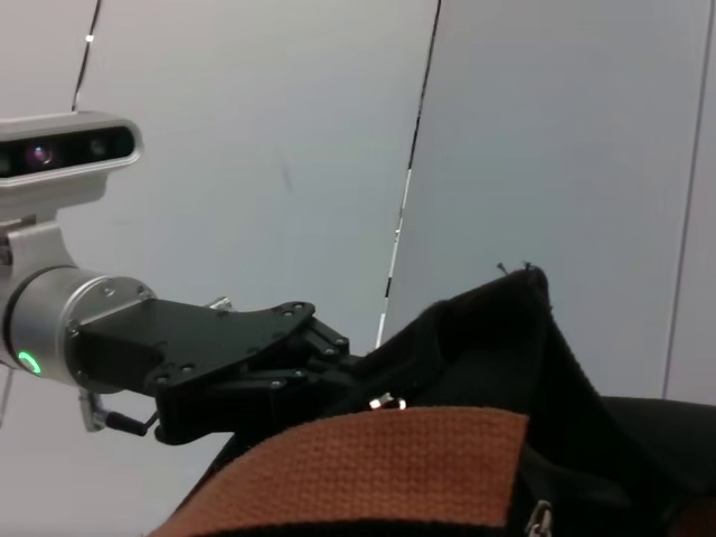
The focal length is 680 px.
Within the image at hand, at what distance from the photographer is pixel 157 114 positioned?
0.73 metres

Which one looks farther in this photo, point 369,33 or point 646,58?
point 369,33

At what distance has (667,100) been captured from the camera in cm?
62.8

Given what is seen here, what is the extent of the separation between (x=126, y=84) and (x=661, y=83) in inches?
20.95

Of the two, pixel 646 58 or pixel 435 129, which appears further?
pixel 435 129

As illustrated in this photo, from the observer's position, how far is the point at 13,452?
0.69 metres

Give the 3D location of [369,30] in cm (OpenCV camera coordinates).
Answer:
(0.5, -29.9, 85.0)

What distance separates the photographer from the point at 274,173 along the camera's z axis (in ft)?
2.64

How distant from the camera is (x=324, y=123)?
0.83 m

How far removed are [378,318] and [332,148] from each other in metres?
0.23

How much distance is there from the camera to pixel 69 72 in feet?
2.27

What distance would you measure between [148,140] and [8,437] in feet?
1.10

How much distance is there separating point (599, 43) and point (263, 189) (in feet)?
1.30

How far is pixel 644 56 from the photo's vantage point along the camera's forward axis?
0.65 m

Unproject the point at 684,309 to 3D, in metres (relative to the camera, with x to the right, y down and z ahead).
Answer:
(0.276, 0.034, 0.593)

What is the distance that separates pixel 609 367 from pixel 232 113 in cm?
48.6

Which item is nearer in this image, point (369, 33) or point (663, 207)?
point (663, 207)

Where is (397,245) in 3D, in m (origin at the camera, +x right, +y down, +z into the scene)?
(0.042, -0.032, 0.891)

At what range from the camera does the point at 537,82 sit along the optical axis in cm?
74.2

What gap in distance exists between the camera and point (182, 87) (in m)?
0.75

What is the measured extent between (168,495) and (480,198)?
1.606 ft
